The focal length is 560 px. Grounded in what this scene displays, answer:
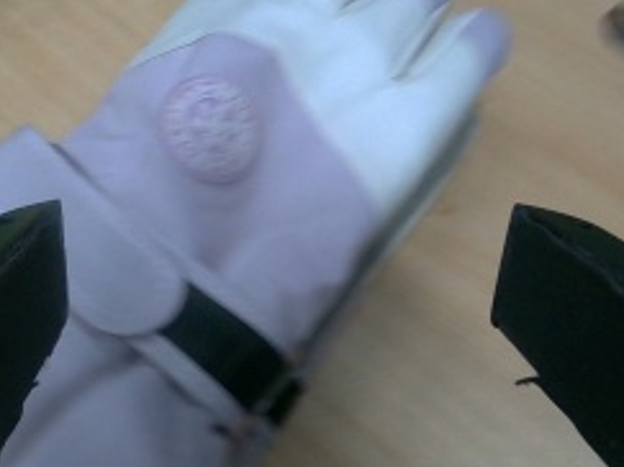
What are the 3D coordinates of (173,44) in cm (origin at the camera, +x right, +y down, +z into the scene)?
(-4.3, -5.9, 16.8)

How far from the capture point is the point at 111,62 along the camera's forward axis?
25.0cm

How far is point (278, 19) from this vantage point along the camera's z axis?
0.175 m

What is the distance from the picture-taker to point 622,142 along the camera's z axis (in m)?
0.274

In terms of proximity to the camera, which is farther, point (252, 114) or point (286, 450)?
point (286, 450)

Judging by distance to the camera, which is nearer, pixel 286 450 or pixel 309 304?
pixel 309 304

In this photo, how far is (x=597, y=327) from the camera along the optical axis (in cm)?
7.9

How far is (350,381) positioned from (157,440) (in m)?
0.086

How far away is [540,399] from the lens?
0.208 m

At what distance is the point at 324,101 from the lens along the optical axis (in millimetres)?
167

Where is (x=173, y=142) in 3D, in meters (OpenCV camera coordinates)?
(-0.038, -0.025, 0.150)

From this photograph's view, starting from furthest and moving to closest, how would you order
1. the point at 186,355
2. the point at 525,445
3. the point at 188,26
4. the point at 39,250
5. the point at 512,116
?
the point at 512,116 → the point at 525,445 → the point at 188,26 → the point at 186,355 → the point at 39,250

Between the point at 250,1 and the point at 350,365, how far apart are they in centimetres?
12.8

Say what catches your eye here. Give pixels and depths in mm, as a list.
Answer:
- pale lilac gloves (247,211): 154 mm

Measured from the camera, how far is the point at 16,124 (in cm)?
22.5

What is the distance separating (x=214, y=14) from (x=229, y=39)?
0.062 ft

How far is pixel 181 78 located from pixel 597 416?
0.418ft

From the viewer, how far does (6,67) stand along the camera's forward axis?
23.8 cm
